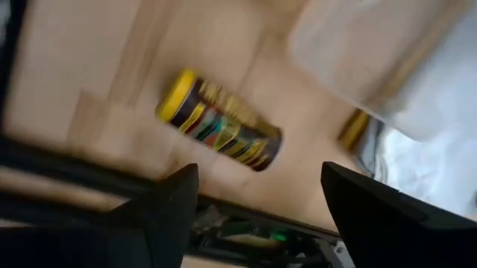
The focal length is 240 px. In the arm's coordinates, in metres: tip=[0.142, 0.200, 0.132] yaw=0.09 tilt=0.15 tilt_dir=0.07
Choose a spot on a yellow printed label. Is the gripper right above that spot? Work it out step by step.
Yellow printed label: pixel (199, 108)
Going straight down, the gripper lands at: (233, 115)
Error right in the image ≈ -0.027 m
Error up in the image ≈ 0.008 m
Image right, in the arm's axes = (cos(yaw), sin(yaw)) = (cos(0.09), sin(0.09)) = (0.996, 0.090)
Image up, in the arm's axes = (-sin(yaw), cos(yaw)) = (-0.090, 0.996)
Move = error right × image right + error up × image up = -0.027 × (0.996, 0.090) + 0.008 × (-0.090, 0.996) = (-0.028, 0.006) m
Goal = tip + move = (0.142, 0.200) + (-0.028, 0.006) = (0.114, 0.206) m
Length of the move = √((-0.028)² + 0.006²) = 0.029 m
Lined up (within 0.02 m)? 0.029 ≥ 0.02, so no
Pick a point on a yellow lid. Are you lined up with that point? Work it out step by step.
Yellow lid: pixel (169, 106)
Going straight down, the gripper lands at: (233, 115)
Error right in the image ≈ -0.049 m
Error up in the image ≈ 0.010 m
Image right, in the arm's axes = (cos(yaw), sin(yaw)) = (cos(0.09), sin(0.09)) = (0.996, 0.090)
Image up, in the arm's axes = (-sin(yaw), cos(yaw)) = (-0.090, 0.996)
Move = error right × image right + error up × image up = -0.049 × (0.996, 0.090) + 0.010 × (-0.090, 0.996) = (-0.050, 0.006) m
Goal = tip + move = (0.142, 0.200) + (-0.050, 0.006) = (0.092, 0.206) m
Length of the move = √((-0.050)² + 0.006²) = 0.050 m
Lined up (within 0.02 m)? 0.050 ≥ 0.02, so no
